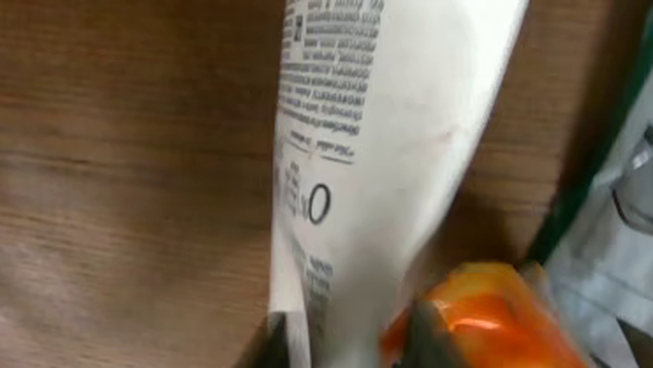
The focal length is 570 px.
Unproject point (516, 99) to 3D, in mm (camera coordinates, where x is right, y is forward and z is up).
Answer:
(49, 144, 22)

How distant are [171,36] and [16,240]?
8.6cm

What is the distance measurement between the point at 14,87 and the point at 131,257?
2.40 inches

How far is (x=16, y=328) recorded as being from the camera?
0.642ft

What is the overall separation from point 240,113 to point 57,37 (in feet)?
0.18

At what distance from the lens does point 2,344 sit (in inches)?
7.83

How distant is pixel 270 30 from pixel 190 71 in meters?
0.03

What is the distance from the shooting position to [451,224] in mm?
159

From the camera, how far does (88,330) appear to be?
19.1 centimetres

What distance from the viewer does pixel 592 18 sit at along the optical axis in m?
0.14

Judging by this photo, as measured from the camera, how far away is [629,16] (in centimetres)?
13.3

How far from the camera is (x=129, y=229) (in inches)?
6.91

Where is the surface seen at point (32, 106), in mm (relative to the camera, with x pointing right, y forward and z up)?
(-86, 167, 23)

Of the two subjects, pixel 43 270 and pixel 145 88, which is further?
pixel 43 270

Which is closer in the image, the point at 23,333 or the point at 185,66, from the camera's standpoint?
the point at 185,66

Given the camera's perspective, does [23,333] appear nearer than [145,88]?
No

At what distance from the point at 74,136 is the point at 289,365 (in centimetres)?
12.0

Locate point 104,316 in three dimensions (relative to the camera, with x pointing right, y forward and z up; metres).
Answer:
(-0.071, 0.188, -0.042)

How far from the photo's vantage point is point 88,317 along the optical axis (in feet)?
0.62

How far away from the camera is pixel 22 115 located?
0.17 m

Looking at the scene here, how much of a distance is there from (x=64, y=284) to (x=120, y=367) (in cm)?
3.3
